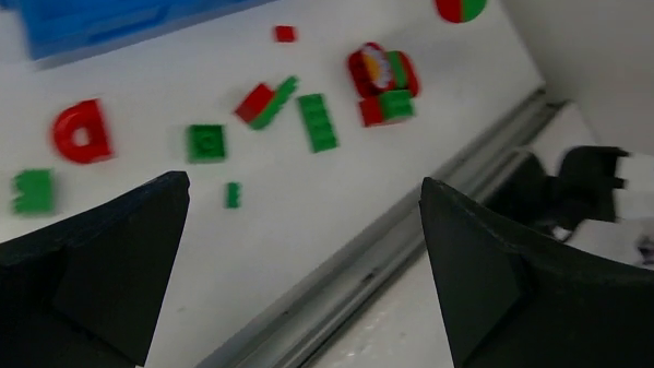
If the column index for the green square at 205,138 were accidentally copied from the small green brick at 33,185, would it be too large or too small, with columns numbered left to right? too small
Between the small green brick at 33,185 and the green square, which has the larger pixel column number, counting from the image's left edge: the green square or the small green brick at 33,185? the green square
